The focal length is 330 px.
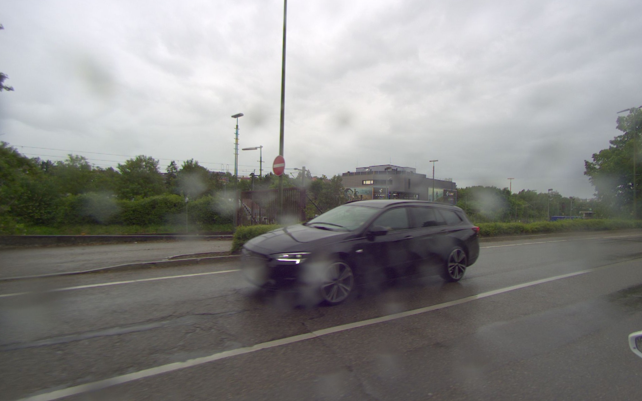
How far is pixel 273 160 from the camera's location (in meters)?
10.1

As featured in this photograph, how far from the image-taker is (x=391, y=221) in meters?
7.21

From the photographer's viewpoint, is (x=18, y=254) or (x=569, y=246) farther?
(x=569, y=246)

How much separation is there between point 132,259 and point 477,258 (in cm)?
748

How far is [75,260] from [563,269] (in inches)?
420

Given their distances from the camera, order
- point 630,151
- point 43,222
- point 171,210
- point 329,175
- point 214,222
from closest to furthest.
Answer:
point 630,151 → point 43,222 → point 171,210 → point 214,222 → point 329,175

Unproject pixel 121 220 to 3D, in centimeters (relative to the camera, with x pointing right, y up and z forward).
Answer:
(-2659, -260, 4441)

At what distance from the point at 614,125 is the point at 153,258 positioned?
34.1m

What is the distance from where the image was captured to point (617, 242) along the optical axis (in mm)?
12010

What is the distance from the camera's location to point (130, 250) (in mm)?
9177

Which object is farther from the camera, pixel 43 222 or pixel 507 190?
pixel 507 190

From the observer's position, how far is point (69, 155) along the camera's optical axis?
45.1m

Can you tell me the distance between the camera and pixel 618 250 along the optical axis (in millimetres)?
10126

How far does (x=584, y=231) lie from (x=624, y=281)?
12.7 m

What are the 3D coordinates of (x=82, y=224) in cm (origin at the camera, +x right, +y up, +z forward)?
(-2970, -290, 4157)

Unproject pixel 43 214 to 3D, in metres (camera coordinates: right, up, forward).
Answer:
(-32.66, -1.55, 39.28)

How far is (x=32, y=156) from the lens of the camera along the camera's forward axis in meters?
11.1

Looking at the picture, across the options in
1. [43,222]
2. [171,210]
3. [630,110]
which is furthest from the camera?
[171,210]

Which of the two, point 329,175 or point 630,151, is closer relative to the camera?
point 630,151

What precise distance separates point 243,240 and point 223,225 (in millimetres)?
45090

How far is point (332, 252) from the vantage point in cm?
512

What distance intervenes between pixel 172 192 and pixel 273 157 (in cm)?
4369

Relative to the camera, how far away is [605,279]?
6.51 metres
